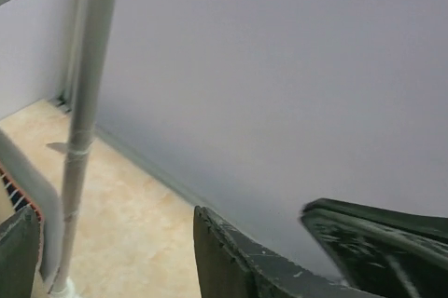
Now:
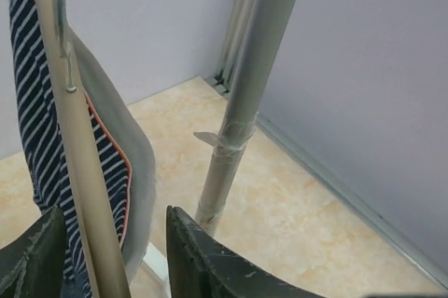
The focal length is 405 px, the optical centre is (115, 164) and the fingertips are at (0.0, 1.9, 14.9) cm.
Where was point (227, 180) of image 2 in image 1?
[80, 181]
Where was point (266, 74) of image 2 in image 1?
[96, 90]
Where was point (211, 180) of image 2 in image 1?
[65, 183]
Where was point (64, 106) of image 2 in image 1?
out of view
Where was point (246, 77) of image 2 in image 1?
[83, 96]
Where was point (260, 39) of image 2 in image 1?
[91, 69]
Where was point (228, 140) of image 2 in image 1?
[75, 146]
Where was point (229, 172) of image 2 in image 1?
[79, 175]
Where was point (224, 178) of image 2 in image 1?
[76, 180]
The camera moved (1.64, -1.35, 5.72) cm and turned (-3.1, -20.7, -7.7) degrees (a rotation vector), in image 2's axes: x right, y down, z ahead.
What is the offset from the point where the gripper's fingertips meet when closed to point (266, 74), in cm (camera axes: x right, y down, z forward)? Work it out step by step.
In image 1: (96, 90)
Lens distortion: small
With the camera's turn undone = (96, 90) rotated by (3.1, 20.7, 7.7) degrees = (260, 70)
Shift in x = 260 - 266 = -6 px, too small to triangulate
Depth by eye ~ 23.6 cm
Right of the camera = (x - centre x) * depth / focal length = (266 - 115) * 23.6 / 405 = 8.8 cm
Down from the camera = (y - centre y) * depth / focal length = (74 - 164) * 23.6 / 405 = -5.2 cm
Offset = (right, down, depth) - fingertips = (8.8, -5.2, 23.6) - (0.0, 1.9, 14.9) = (8.8, -7.1, 8.7) cm
Between the fingers? no
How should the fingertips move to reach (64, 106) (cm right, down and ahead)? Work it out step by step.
In image 1: out of view, so can't triangulate
Depth by eye ~ 13.2 cm
Right of the camera = (x - centre x) * depth / focal length = (64 - 115) * 13.2 / 405 = -1.7 cm
Down from the camera = (y - centre y) * depth / focal length = (106 - 164) * 13.2 / 405 = -1.9 cm
Offset = (right, down, depth) - fingertips = (-1.7, -1.9, 13.2) - (0.0, 1.9, 14.9) = (-1.7, -3.8, -1.7) cm
Between the fingers? no
